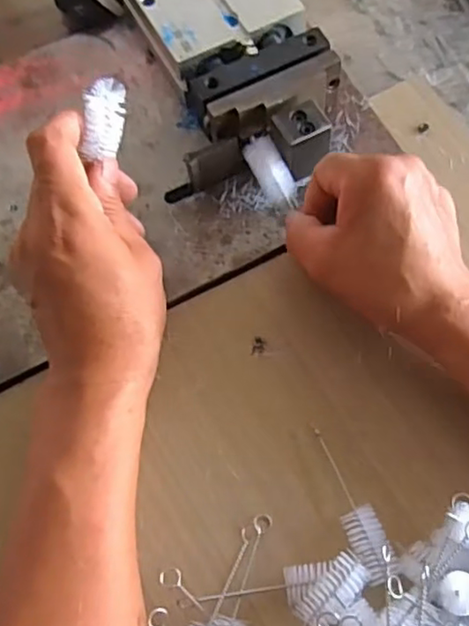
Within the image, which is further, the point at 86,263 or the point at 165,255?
the point at 165,255

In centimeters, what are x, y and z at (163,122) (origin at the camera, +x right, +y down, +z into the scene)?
(-4.7, -13.1, 46.5)

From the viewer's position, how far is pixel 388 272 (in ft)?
1.058

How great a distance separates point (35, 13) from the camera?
1.803ft

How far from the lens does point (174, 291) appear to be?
40.5 centimetres

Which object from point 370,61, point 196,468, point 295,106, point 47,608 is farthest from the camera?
point 370,61

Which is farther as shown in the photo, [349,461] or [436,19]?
[436,19]

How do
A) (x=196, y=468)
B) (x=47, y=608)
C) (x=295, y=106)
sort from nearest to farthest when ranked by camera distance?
(x=47, y=608)
(x=196, y=468)
(x=295, y=106)

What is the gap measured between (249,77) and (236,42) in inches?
1.37

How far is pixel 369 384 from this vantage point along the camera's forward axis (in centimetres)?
37.0

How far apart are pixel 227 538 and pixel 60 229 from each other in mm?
187

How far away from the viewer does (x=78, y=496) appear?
1.016ft

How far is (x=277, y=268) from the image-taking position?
0.406 metres

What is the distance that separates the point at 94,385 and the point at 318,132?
210 mm

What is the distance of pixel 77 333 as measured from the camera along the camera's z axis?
0.335m

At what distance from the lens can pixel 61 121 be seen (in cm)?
34.1

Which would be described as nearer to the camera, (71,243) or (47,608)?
(47,608)

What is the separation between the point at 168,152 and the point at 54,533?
0.883 feet

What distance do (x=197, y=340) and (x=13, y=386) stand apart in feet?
0.375

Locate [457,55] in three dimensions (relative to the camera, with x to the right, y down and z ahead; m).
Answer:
(0.173, -0.196, 0.481)

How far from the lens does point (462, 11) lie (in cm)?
49.8

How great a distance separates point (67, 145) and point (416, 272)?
18.9 cm

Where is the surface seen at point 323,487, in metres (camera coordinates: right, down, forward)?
(0.052, 0.103, 0.346)
